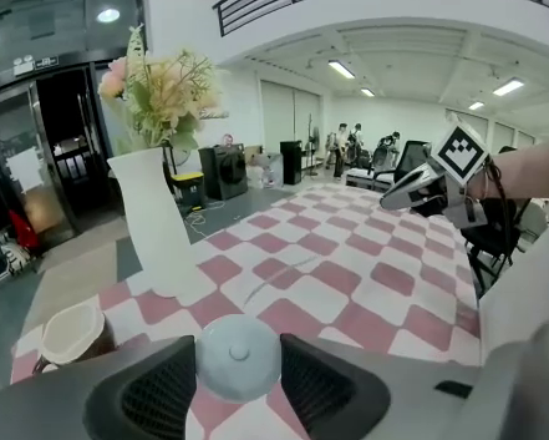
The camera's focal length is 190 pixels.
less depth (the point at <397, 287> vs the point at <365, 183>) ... The point at <397, 287>
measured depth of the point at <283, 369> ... 0.08 metres
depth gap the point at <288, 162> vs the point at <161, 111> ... 4.33 metres
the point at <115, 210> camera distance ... 2.40 metres
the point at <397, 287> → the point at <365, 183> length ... 2.33 metres
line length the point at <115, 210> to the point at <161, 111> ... 3.32 metres
